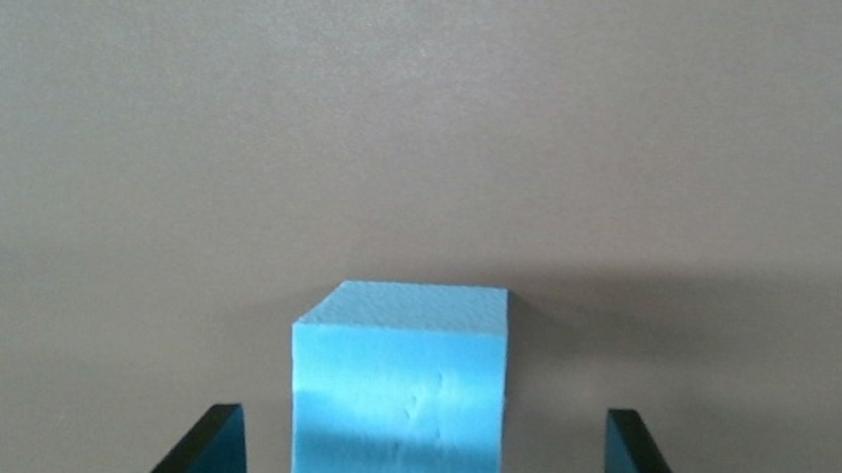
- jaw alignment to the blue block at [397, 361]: Left: 8 millimetres / up: 17 millimetres.
